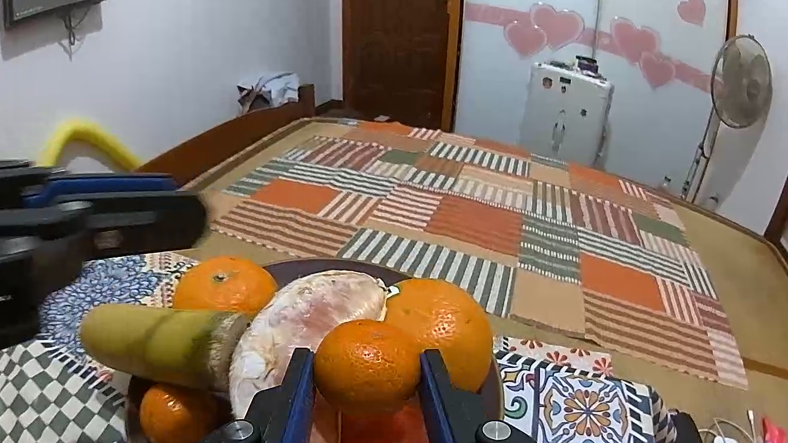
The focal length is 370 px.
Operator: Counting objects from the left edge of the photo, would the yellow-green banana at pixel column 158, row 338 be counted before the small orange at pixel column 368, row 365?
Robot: yes
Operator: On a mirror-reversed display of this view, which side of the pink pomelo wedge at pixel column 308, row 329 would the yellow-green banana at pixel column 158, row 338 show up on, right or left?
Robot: right
